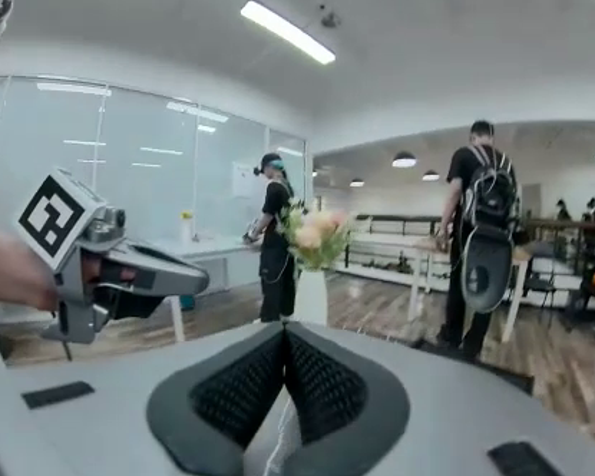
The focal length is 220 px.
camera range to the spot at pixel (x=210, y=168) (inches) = 98.6
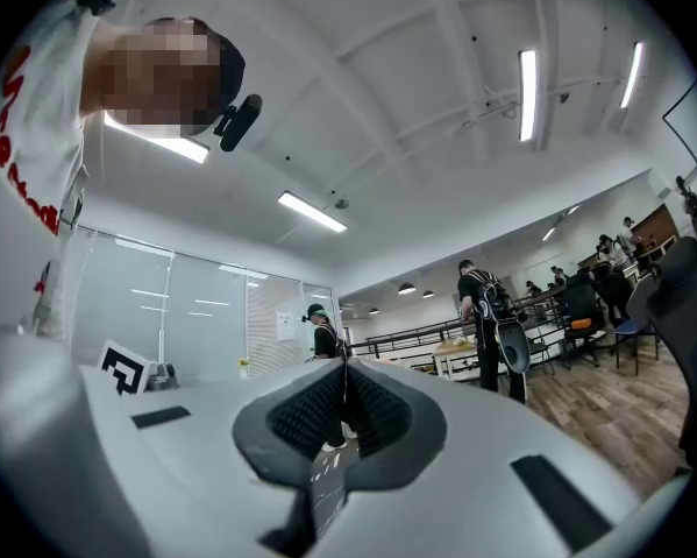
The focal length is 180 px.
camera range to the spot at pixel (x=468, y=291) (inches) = 57.8
